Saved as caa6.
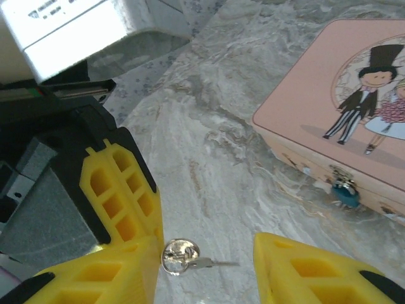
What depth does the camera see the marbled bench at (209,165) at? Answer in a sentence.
From the viewpoint of this photo, the marbled bench at (209,165) is 41.9 cm away.
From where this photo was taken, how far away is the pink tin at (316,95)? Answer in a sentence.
The estimated depth of the pink tin at (316,95) from the camera is 26.9 cm.
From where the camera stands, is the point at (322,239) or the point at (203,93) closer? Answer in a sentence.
Comparing the point at (322,239) and the point at (203,93), the smaller distance from the camera belongs to the point at (322,239).
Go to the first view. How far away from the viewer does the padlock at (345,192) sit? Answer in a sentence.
The padlock at (345,192) has a depth from the camera of 24.3 cm.
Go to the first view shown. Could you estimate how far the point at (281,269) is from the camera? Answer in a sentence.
The distance between the lens and the point at (281,269) is 6.5 cm.
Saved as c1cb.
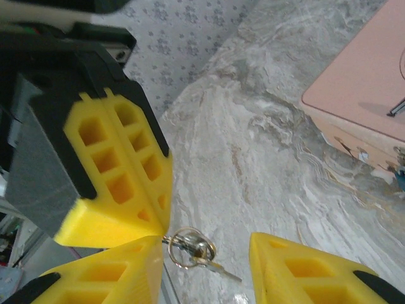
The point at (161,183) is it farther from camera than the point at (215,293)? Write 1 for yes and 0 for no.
0
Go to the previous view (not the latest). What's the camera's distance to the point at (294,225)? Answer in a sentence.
The point at (294,225) has a depth from the camera of 29.5 cm.
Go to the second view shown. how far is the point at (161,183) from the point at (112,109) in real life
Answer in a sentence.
distance from the point at (112,109) to the point at (161,183) is roughly 4.0 cm
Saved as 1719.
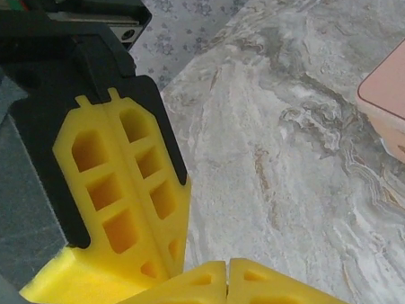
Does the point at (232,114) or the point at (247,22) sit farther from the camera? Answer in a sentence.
Ranking the point at (232,114) and the point at (247,22) by depth, the farther comes out as the point at (247,22).
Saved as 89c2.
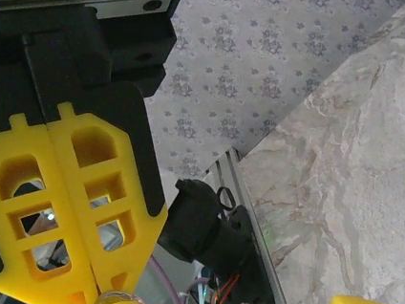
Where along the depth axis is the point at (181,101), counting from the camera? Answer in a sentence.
The camera is separated from the point at (181,101) by 72.1 cm.
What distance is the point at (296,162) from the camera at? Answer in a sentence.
From the lens, the point at (296,162) is about 55.2 cm away.
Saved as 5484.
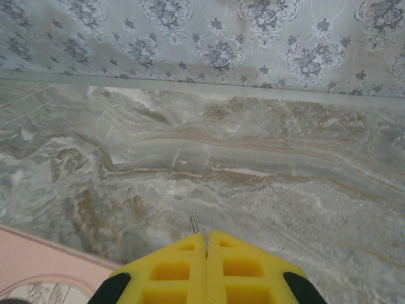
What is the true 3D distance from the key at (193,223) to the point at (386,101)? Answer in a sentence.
A straight line from the key at (193,223) to the point at (386,101) would be 27.5 cm long.
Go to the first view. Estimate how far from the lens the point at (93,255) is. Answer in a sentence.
The camera is separated from the point at (93,255) by 7.5 cm.
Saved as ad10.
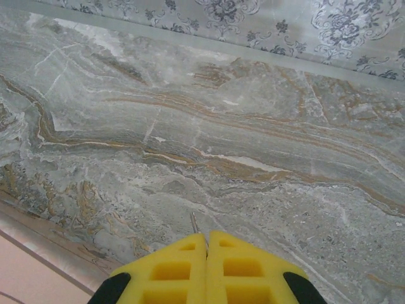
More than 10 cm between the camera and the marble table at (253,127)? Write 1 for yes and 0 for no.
1
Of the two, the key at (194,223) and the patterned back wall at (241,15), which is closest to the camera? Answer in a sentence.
Between the key at (194,223) and the patterned back wall at (241,15), the one closer to the camera is the key.
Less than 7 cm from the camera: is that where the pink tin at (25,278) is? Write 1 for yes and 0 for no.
0
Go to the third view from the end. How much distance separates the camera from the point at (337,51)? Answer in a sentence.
The image puts the point at (337,51) at a depth of 70.2 cm.
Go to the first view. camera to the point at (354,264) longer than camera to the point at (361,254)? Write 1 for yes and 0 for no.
0
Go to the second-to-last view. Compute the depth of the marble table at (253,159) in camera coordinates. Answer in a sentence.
From the look of it, the marble table at (253,159) is 28.3 cm from the camera.
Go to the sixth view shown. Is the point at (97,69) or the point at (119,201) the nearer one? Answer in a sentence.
Out of the point at (97,69) and the point at (119,201), closest to the camera is the point at (119,201).
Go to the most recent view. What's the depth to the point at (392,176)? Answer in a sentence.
The point at (392,176) sits 19.3 cm from the camera.
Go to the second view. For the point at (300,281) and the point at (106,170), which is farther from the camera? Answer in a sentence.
Comparing the point at (106,170) and the point at (300,281), the more distant object is the point at (106,170).
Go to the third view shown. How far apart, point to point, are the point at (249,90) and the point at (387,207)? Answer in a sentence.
Taking depth into account, the point at (249,90) and the point at (387,207) are 27.4 cm apart.
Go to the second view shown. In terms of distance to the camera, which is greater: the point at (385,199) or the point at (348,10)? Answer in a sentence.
In terms of distance to the camera, between the point at (385,199) and the point at (348,10) the larger belongs to the point at (348,10).
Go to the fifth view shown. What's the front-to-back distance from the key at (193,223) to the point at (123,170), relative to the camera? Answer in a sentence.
From the camera, the point at (123,170) is more distant than the key at (193,223) by 4.9 cm.
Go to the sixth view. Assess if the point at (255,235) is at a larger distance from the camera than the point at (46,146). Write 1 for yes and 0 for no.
0
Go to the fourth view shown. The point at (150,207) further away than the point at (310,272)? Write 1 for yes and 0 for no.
0
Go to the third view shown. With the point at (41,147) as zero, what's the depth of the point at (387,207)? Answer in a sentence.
Relative to the point at (41,147), the point at (387,207) is further back by 20.6 cm.
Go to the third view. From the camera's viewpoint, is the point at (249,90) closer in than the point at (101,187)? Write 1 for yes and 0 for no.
0
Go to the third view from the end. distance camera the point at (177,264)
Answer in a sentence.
From the look of it, the point at (177,264) is 63.9 cm from the camera.
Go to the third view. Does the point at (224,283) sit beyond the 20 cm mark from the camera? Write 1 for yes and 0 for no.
0
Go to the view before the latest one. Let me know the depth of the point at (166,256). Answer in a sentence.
The point at (166,256) sits 7.4 cm from the camera.
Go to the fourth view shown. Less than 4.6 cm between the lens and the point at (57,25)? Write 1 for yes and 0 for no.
0
